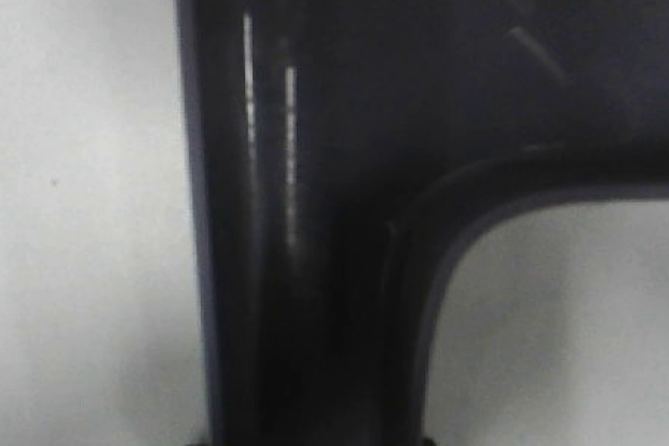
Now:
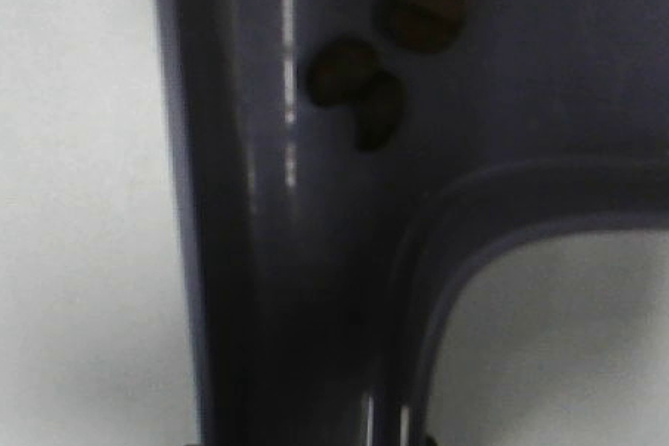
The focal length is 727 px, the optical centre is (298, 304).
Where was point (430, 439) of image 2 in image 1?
on the gripper
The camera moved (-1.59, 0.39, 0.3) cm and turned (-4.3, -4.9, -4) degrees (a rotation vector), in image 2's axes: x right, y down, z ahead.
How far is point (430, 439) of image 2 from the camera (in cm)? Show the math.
Same point in image 1: it moves with the camera, so can't triangulate
Depth ≈ 11.7 cm
